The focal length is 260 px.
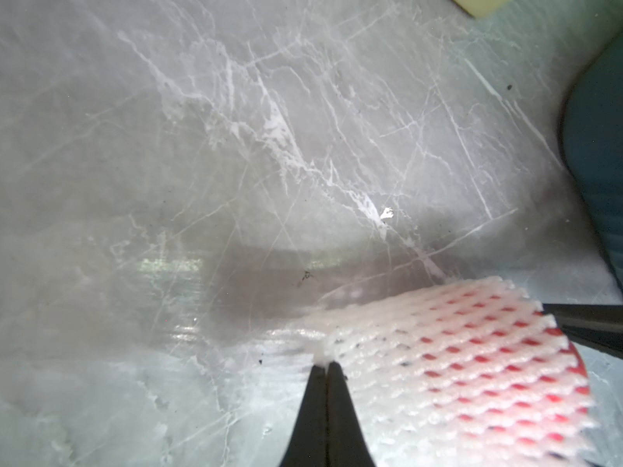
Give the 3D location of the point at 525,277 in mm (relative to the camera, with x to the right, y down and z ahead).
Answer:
(141, 27, 164)

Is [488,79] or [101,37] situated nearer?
[101,37]

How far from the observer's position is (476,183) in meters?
0.147

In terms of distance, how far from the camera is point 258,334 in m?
0.132

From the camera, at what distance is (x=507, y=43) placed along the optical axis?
0.141m

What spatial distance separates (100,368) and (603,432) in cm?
35.3

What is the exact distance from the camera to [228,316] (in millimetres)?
128

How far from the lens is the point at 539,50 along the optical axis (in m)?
0.146

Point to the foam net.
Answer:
[447,363]

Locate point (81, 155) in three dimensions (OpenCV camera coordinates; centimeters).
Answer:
(-9.1, -2.9, 10.9)

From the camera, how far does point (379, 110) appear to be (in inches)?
5.15

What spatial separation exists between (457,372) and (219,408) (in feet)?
0.365

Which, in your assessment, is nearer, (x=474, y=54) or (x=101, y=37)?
(x=101, y=37)

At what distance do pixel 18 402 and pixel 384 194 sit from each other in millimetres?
181

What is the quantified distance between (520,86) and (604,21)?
0.078m

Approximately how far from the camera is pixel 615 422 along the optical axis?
202 millimetres

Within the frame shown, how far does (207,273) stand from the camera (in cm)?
12.4
